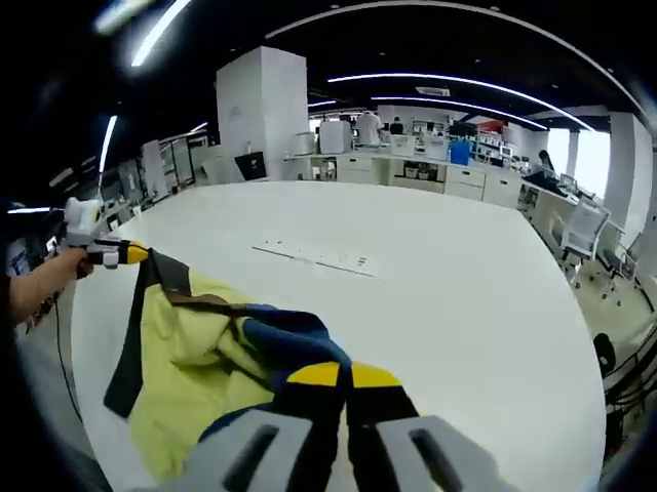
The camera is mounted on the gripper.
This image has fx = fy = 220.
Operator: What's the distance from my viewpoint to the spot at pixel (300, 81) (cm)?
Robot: 228.5 centimetres.
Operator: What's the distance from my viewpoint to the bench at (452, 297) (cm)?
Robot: 30.0 centimetres.
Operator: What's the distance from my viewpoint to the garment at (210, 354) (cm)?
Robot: 18.5 centimetres.
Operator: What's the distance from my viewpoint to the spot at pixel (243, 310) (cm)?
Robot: 19.0 centimetres.
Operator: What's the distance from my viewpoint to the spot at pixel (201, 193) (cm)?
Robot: 114.5 centimetres.
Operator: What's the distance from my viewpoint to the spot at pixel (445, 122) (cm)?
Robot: 449.5 centimetres.
